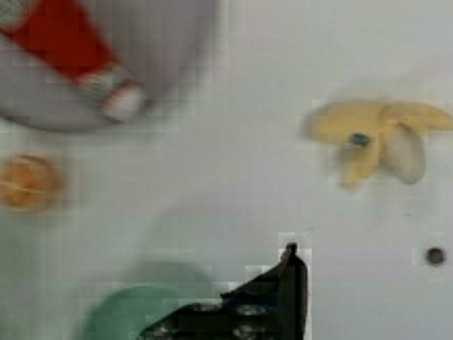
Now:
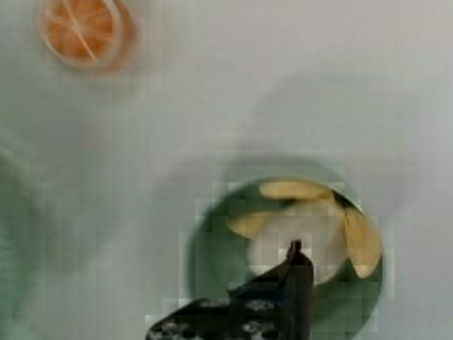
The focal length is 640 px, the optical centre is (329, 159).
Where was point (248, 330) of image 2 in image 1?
on the gripper
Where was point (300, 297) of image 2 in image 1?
on the gripper
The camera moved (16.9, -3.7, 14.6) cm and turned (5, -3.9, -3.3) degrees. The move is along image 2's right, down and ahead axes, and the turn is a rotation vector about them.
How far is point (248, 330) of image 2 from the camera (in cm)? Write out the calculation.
In image 1: it moves with the camera, so can't triangulate
Depth by eye ≈ 11.4 cm
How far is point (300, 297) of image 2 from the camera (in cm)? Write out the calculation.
In image 1: it moves with the camera, so can't triangulate
Depth by eye ≈ 13.6 cm
